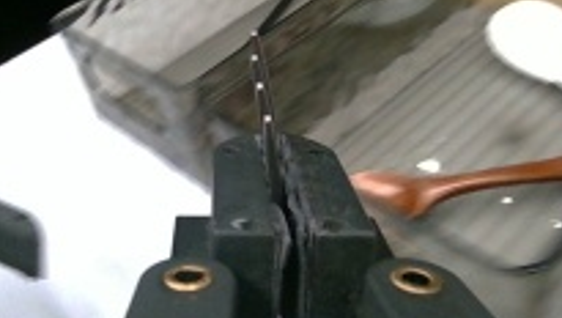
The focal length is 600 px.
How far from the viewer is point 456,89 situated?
1.196ft

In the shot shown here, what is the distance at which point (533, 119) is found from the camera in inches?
13.03

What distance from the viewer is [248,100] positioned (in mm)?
292

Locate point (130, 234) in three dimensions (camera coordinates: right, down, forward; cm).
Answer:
(-8.4, 4.2, 32.5)

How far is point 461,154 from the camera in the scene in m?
0.322

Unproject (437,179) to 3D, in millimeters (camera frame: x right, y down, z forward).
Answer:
(71, 9, 287)

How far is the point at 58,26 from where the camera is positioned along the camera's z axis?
0.377 m

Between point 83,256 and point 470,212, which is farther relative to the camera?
point 83,256

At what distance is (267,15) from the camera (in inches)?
18.92

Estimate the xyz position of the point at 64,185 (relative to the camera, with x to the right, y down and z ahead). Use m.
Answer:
(-0.139, 0.017, 0.370)

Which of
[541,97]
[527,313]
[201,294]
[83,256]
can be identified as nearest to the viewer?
[201,294]

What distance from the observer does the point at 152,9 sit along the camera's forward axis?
1.408 feet

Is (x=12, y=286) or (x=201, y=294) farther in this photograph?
(x=12, y=286)

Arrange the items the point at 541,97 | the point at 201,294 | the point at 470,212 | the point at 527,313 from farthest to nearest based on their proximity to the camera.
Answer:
the point at 541,97
the point at 470,212
the point at 527,313
the point at 201,294

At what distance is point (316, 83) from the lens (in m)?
0.340

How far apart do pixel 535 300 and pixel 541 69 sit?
0.196m

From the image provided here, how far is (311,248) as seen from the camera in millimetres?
76

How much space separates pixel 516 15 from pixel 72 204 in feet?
0.949

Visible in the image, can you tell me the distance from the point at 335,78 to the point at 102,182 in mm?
156

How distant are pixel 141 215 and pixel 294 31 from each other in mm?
133

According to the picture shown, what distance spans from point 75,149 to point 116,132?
1.20 inches

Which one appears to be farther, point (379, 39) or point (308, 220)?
point (379, 39)

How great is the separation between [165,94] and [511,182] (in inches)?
6.56
